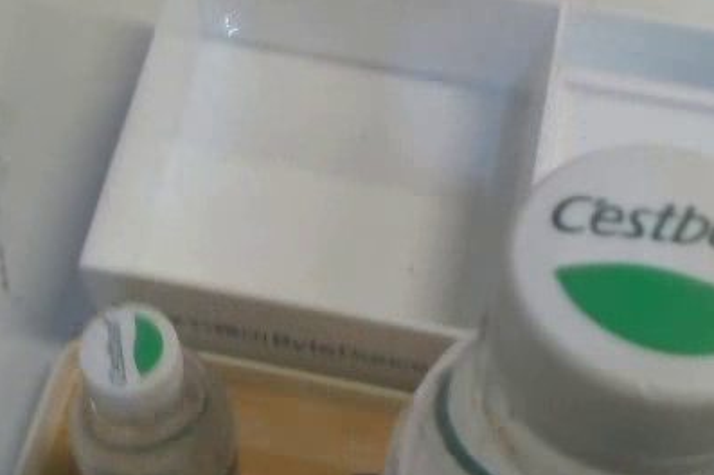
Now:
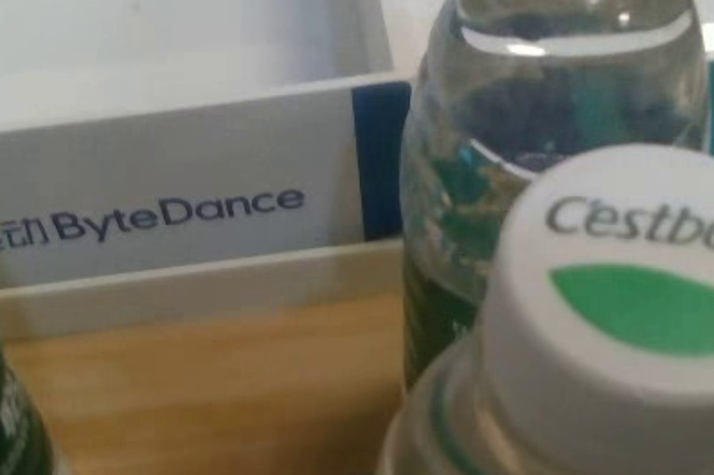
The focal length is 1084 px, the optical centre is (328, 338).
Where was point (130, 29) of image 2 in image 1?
[352, 150]
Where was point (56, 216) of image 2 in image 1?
[277, 335]
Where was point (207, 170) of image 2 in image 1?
[377, 344]
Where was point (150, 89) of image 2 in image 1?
[353, 208]
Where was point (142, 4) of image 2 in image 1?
[367, 130]
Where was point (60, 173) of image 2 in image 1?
[289, 321]
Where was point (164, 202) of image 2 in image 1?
[344, 348]
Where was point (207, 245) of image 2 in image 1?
[360, 370]
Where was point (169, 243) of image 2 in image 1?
[338, 363]
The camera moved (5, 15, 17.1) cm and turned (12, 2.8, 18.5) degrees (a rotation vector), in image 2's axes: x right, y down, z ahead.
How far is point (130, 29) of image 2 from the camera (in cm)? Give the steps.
Match in image 1: (352, 150)
Lens distortion: small
With the camera's turn undone = (352, 150) rotated by (-12, -2.8, -18.5) degrees = (276, 386)
Parallax in y = 386 − 29 = 357 px
Pixels from centre = 386 − 338 = 48 px
Depth = (focal length × move down − pixels from centre × move ahead) / parallax = (1084 × 15 − 48 × 17.1) / 357 = (16260 − 820.8) / 357 = 15439.2 / 357 = 43.2 cm
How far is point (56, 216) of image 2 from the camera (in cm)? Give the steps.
Match in image 1: (277, 335)
Lens distortion: small
With the camera's turn undone = (277, 335) rotated by (-12, -2.8, -18.5) degrees = (262, 587)
Parallax in y = 587 − 216 = 371 px
Pixels from centre = 587 − 338 = 249 px
Depth = (focal length × move down − pixels from centre × move ahead) / parallax = (1084 × 15 − 249 × 17.1) / 371 = (16260 − 4257.9) / 371 = 12002.1 / 371 = 32.4 cm
